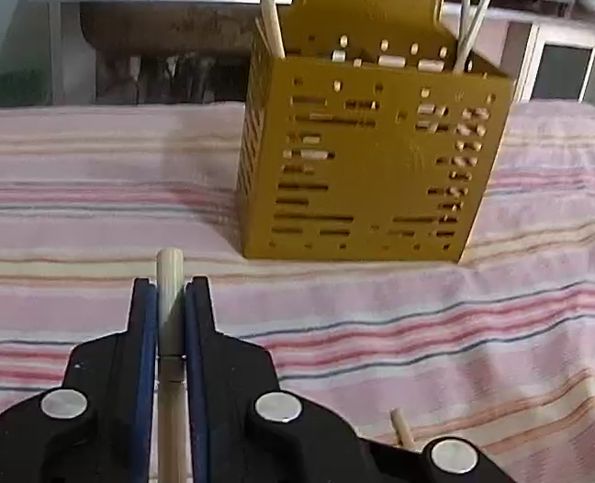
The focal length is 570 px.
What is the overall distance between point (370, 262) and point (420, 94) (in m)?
0.12

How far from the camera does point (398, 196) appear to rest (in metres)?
0.34

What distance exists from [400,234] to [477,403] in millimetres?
125

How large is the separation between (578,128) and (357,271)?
1.343ft

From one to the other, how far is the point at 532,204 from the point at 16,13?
142.4 centimetres

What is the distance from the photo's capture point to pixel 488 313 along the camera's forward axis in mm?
332

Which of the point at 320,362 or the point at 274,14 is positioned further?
the point at 320,362

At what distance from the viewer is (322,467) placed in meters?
0.07

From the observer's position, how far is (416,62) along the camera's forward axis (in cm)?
37.4

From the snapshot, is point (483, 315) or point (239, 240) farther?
point (239, 240)

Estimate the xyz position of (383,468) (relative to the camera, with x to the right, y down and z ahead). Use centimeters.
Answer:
(1.3, 3.3, 7.7)

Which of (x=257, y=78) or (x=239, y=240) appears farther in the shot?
(x=239, y=240)

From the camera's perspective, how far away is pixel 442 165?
33.4 centimetres

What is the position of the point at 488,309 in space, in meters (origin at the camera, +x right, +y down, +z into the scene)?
(0.119, 0.044, 0.336)

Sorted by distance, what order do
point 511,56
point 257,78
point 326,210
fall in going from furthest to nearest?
point 511,56 → point 326,210 → point 257,78

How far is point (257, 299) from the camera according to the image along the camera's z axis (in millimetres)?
315

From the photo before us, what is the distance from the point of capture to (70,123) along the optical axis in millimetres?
436

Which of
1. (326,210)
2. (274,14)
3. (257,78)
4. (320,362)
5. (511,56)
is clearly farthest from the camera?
(511,56)

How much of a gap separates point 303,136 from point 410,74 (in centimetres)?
6.8

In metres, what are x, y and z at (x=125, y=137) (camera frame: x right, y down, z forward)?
(-0.137, -0.083, 0.432)

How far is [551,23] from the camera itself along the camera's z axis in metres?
1.34

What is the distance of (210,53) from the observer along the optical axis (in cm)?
112.3
